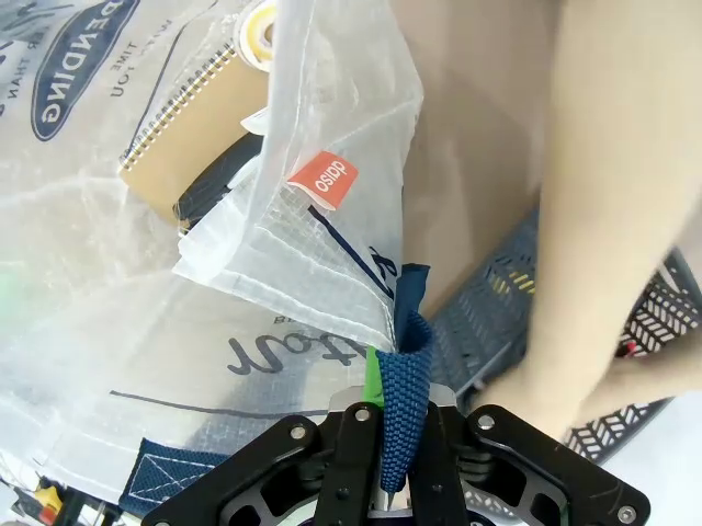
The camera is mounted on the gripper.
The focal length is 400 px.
Prompt: Not the pixel distance, the real one: how far is the spot at (502, 193) from the spot at (433, 145) (cm)?
Response: ~7.8 cm

Prompt: Need depth of the spot at (502, 193) from the camera. Give it in cm.
Response: ~34.5 cm

Prompt: What's the camera depth reading for the spot at (487, 134) (cm)?
Response: ~32.9 cm

Prompt: Depth estimate for the spot at (538, 21), please. Give it in cm.
Response: ~28.6 cm

Prompt: Looking at this photo, is the spot at (411, 48) or the spot at (473, 426) farther from where the picture was taken?
Response: the spot at (411, 48)

Prompt: Give me the depth of the spot at (440, 157). Give it in cm.
Response: ~33.9 cm

